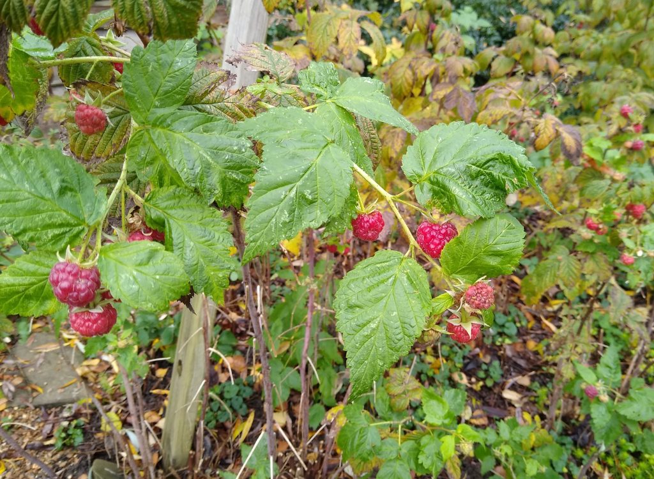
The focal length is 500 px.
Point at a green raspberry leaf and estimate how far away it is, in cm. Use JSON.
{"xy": [293, 177], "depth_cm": 22.2}
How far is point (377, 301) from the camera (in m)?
0.228
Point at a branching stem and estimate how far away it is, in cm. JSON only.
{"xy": [81, 60], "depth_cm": 24.4}
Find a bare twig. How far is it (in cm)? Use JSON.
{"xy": [257, 334], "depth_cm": 36.6}
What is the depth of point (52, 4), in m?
0.192
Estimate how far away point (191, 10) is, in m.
0.207
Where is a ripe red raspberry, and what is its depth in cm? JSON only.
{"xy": [74, 283], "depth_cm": 21.1}
